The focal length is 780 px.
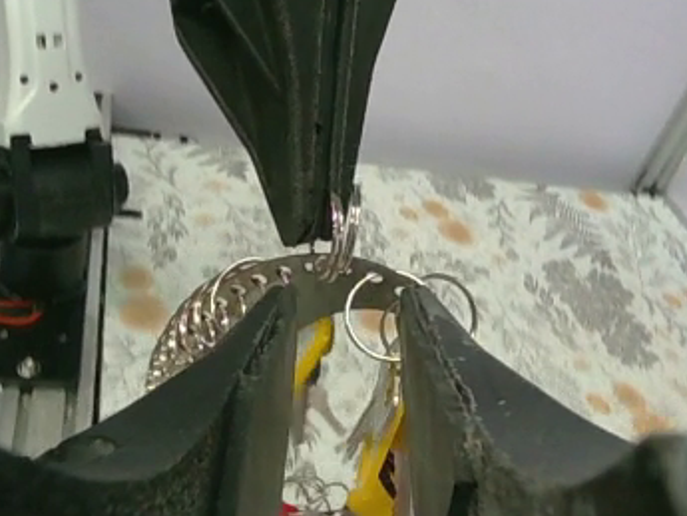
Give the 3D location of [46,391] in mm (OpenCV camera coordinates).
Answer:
(-207, 92, 552)

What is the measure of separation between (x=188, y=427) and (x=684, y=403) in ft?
2.407

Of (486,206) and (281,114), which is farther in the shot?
(486,206)

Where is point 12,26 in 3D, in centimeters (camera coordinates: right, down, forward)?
(-20.6, -14.4, 47.6)

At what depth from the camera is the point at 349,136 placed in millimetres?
189

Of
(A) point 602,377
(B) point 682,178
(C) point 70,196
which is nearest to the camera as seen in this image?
(C) point 70,196

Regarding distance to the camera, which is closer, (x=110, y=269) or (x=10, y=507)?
(x=10, y=507)

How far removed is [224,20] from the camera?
8.37 inches

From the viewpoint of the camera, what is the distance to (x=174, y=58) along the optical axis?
831mm

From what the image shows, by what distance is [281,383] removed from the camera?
0.374 ft

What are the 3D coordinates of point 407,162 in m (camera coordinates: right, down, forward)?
(0.081, -0.122, 0.983)

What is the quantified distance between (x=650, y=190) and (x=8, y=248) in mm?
845

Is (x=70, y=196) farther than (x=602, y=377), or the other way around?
(x=602, y=377)

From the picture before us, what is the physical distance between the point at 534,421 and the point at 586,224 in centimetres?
88.0

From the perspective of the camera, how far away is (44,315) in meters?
0.589

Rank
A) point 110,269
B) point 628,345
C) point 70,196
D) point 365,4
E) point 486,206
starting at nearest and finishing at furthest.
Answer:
point 365,4 → point 70,196 → point 110,269 → point 628,345 → point 486,206

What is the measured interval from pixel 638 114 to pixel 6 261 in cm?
79.0

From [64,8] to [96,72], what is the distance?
35.1cm

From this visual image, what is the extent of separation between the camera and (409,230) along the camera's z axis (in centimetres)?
81.3

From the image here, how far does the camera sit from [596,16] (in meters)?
0.893

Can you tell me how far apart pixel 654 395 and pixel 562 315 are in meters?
0.111

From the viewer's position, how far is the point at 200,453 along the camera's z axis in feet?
0.244

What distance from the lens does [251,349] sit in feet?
0.354
